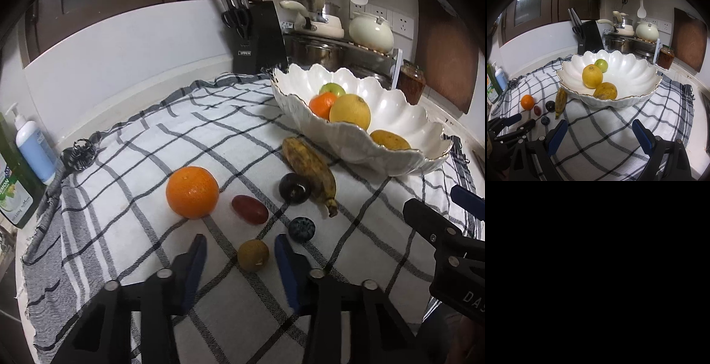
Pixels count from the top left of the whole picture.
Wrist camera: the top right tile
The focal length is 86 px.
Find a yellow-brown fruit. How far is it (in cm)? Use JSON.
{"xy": [605, 90], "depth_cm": 16.0}
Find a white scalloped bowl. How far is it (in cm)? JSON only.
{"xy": [633, 72], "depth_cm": 28.6}
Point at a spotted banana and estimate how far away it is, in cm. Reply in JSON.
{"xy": [561, 101], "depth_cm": 17.6}
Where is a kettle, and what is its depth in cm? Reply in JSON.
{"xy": [647, 31], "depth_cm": 34.1}
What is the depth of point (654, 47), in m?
0.48
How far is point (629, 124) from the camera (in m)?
0.16
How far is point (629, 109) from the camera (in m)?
0.19
